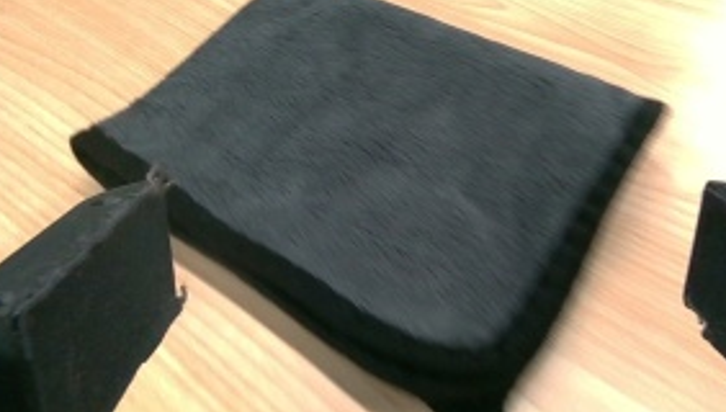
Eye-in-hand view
1. What depth would a depth sensor at the camera report for point (408, 320)? Reply in plain English.
The depth of point (408, 320) is 18.0 centimeters.
2. Work out which of point (624, 400) and point (32, 220) is closer to the camera. Reply in plain English.
Looking at point (624, 400) and point (32, 220), the camera sits closer to point (624, 400).
3. What's the depth to point (214, 42)? Reply in plain English.
Seen from the camera, point (214, 42) lies at a depth of 25.8 centimeters.
